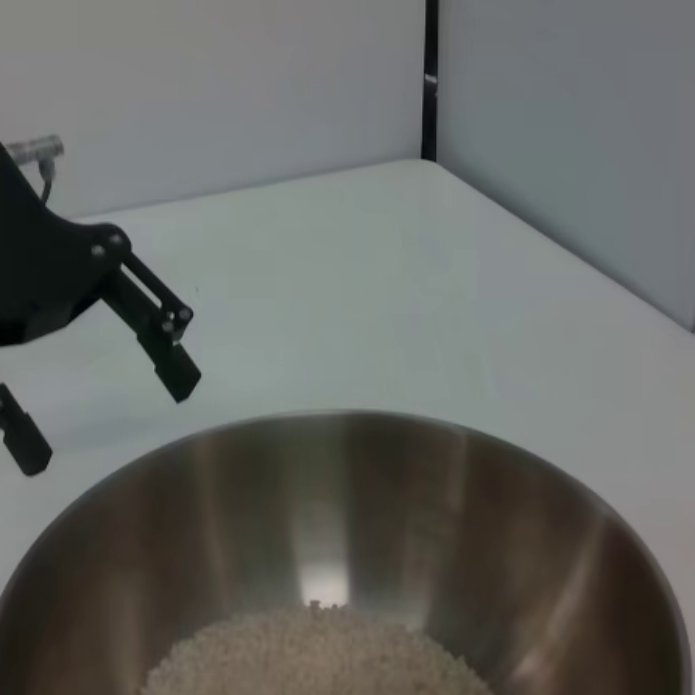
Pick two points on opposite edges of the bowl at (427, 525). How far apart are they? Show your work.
Real size ≈ 21.5 cm
Edge pixels: (11, 580), (664, 580)
Size in pixels = 664 - 11 = 653 px
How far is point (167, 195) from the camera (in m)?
0.856
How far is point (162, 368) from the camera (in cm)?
43.4
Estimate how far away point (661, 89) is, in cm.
59.0
